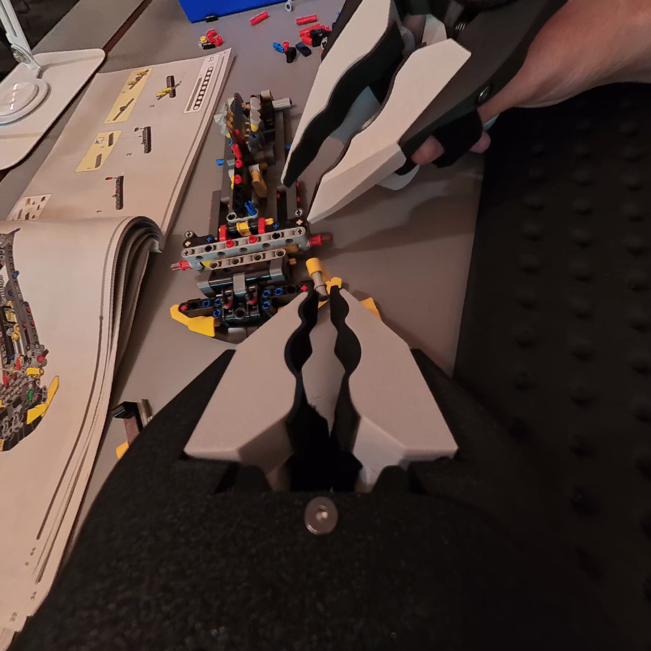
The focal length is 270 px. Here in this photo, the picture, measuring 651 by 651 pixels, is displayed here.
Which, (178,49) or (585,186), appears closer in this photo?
(585,186)

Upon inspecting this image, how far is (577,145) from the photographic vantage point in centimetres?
17.0

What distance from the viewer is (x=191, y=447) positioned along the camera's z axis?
0.212 feet

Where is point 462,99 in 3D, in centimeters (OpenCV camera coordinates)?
(5.8, -9.5, 11.5)

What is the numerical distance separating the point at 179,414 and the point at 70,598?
0.116ft

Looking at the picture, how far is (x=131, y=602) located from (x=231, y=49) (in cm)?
45.4

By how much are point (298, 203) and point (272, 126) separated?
0.095 metres

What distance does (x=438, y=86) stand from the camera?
11.9 cm

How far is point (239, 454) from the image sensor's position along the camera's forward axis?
0.064 metres

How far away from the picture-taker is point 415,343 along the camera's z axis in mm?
166

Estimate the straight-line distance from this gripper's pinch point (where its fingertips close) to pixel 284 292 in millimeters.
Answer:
30

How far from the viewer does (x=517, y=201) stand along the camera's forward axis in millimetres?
165

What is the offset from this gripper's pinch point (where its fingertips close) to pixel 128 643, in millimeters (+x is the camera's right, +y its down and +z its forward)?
(-27, 57, -116)

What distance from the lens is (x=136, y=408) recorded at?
178 mm

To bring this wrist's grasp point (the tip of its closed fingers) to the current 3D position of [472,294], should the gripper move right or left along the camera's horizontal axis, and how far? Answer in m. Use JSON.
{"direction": "right", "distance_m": 0.086}

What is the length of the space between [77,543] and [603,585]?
166 millimetres

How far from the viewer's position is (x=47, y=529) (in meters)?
0.163

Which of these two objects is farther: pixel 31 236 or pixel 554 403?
pixel 31 236

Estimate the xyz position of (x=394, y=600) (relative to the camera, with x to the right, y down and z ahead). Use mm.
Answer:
(10, 41, 41)

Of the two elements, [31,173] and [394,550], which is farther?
[31,173]

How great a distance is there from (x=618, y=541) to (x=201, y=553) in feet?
0.499

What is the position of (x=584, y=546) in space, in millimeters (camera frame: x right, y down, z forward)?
(100, 85, 105)

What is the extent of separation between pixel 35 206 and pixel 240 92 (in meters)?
0.239

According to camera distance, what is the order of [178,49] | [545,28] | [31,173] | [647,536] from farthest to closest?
[178,49] → [31,173] → [545,28] → [647,536]

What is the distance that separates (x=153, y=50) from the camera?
358 millimetres

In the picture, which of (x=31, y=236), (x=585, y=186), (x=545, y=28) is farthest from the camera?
(x=31, y=236)

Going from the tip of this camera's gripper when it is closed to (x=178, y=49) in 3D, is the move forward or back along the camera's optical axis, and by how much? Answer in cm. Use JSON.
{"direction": "forward", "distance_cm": 19.4}
